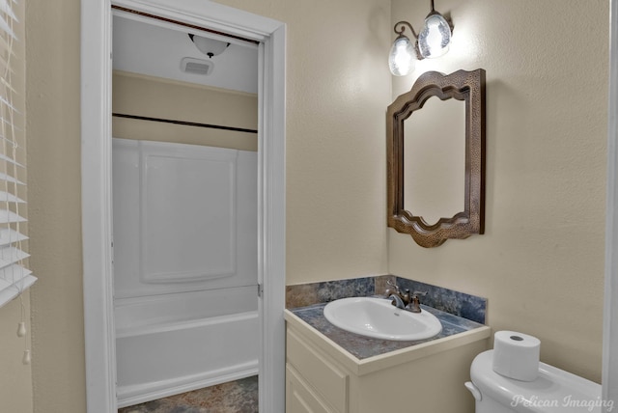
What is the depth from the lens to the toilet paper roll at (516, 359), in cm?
96.2
